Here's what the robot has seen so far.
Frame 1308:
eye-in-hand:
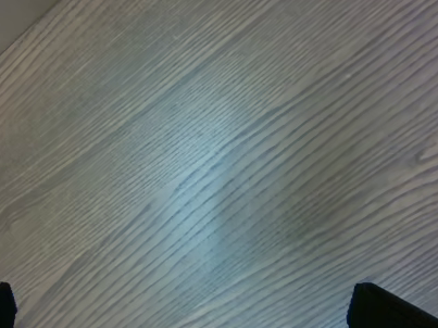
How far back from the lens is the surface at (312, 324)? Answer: 14.3 inches
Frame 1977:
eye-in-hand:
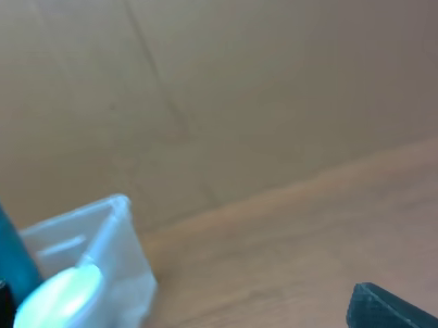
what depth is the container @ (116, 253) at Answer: 15.7 inches
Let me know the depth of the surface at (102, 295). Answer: 14.9 inches
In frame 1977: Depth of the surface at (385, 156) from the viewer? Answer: 23.2 inches
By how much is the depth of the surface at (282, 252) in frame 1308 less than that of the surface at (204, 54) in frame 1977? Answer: 7.7 inches
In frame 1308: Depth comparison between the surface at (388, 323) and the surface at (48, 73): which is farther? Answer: the surface at (48, 73)
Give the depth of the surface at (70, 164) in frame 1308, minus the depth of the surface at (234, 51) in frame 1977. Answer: -6.8 inches
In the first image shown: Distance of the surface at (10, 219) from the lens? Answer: 15.6 inches
